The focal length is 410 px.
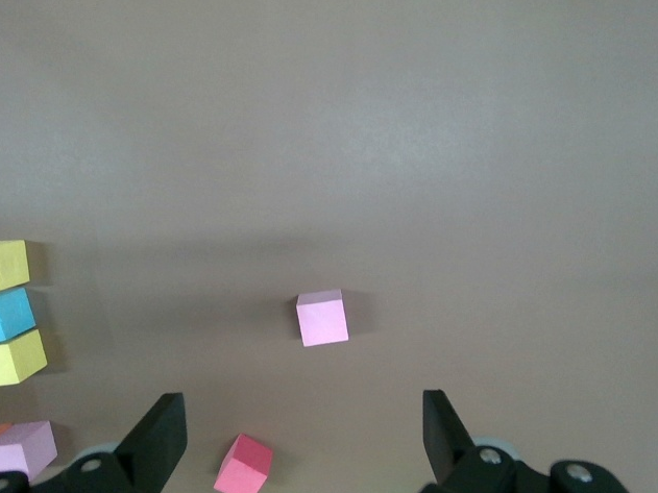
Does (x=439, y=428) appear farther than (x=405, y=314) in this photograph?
No

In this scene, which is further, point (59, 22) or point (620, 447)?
point (620, 447)

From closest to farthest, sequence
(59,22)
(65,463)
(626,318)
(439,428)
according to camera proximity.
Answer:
(439,428)
(59,22)
(626,318)
(65,463)

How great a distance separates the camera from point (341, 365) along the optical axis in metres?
0.62

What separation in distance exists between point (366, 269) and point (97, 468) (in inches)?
20.09

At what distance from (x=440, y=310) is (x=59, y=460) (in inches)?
25.80

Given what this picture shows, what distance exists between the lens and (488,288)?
1.967 ft

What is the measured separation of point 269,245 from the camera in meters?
0.59

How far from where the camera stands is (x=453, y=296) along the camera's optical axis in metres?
0.60

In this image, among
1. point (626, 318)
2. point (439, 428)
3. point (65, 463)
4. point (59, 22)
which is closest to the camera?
point (439, 428)

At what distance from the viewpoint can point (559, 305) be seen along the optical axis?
0.60 metres

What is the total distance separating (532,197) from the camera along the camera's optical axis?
1.899ft

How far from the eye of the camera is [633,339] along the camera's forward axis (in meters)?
0.61

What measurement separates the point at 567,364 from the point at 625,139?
13.50 inches

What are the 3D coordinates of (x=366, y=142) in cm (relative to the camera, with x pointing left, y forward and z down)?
(-5.3, 57.1, -14.7)

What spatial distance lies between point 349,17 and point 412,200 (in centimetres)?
26.5

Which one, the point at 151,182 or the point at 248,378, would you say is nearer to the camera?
the point at 151,182

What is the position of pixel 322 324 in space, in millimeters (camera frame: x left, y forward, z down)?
(9, 550, 107)

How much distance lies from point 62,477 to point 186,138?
536 millimetres

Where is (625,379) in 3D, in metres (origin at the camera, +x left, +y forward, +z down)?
(-0.461, 0.619, 0.208)

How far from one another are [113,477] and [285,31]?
573 mm

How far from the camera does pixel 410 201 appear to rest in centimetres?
58.2

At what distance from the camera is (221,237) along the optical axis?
1.945 feet
